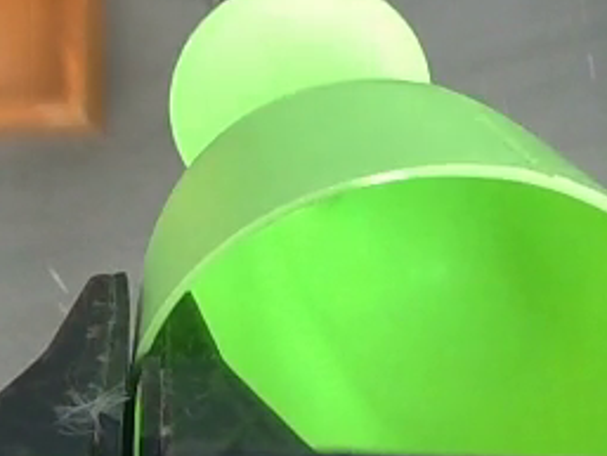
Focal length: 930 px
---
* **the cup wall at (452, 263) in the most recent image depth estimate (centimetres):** 17
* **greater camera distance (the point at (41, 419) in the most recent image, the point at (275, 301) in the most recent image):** point at (275, 301) in the most recent image
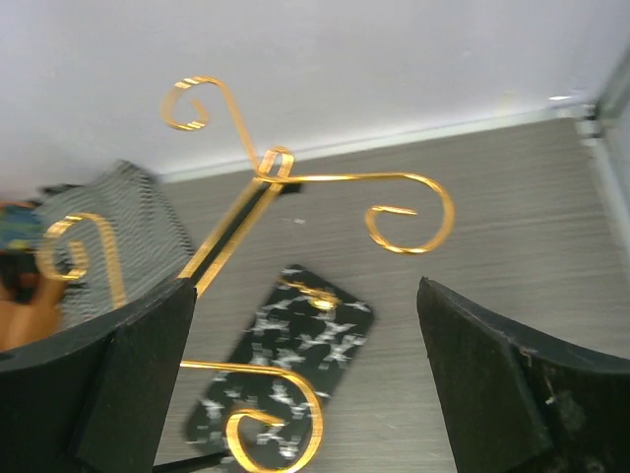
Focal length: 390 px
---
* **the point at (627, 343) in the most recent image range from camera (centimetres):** 41
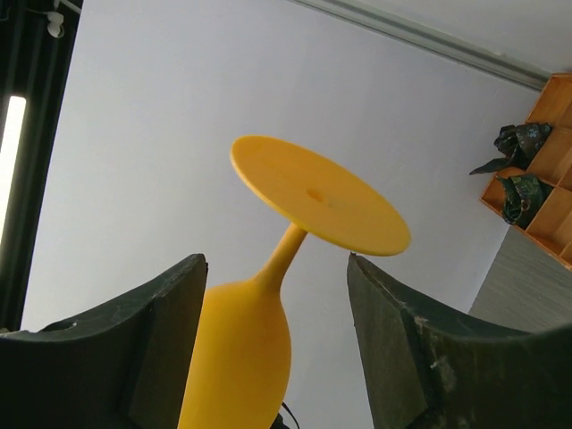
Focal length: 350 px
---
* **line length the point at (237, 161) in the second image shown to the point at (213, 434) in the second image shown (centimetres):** 41
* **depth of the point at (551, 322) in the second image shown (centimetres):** 44
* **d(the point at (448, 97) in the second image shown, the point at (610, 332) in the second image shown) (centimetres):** 35
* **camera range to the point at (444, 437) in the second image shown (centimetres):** 43
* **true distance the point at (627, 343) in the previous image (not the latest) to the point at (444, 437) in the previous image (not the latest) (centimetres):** 22
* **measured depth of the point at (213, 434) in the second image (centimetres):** 47
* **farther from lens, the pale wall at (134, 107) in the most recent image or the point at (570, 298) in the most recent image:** pale wall at (134, 107) in the most recent image
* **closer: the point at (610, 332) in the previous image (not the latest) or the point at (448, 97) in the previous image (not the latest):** point at (610, 332) in the previous image (not the latest)
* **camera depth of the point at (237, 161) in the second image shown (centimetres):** 65
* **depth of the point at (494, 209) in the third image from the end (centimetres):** 17
